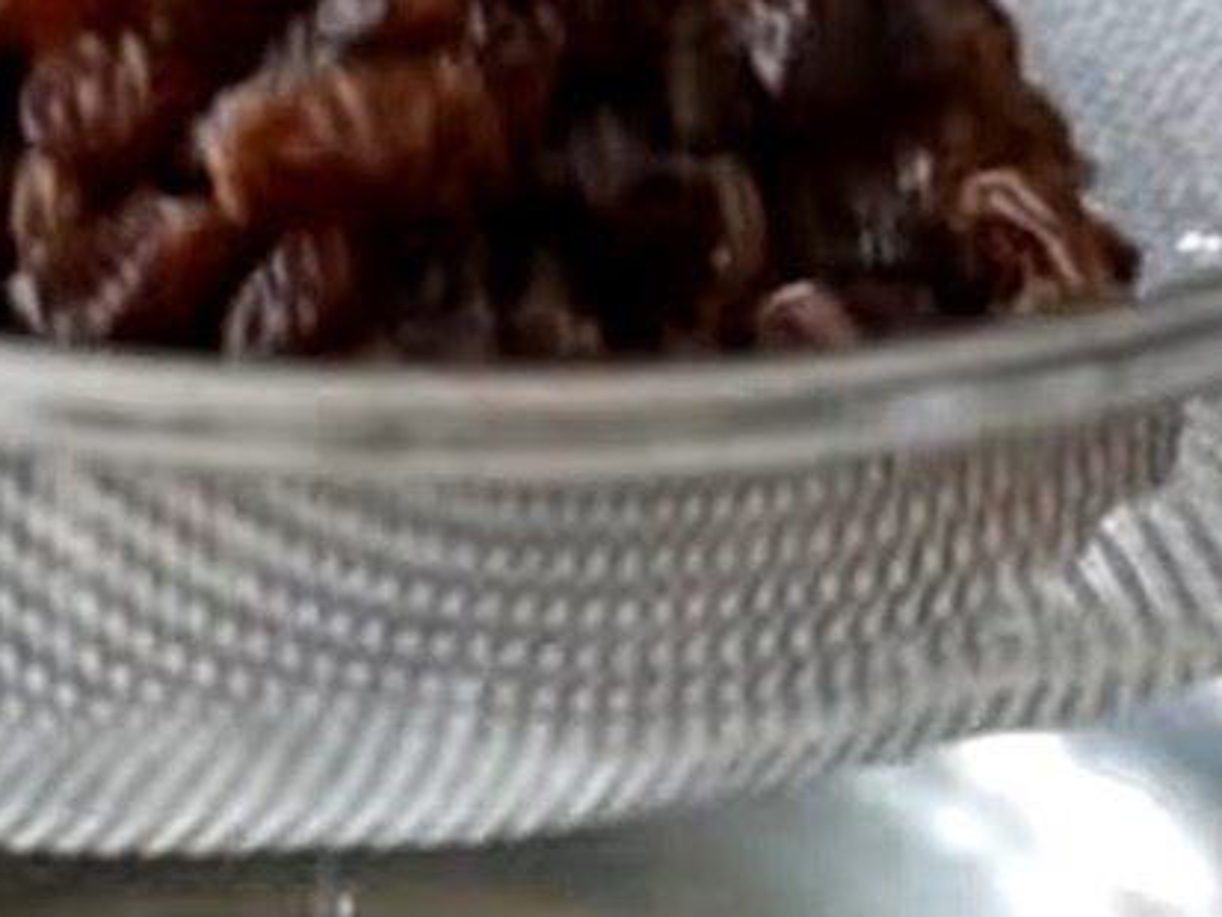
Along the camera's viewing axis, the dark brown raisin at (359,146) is 40 centimeters out.
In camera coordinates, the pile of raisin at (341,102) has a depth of 40 centimeters.
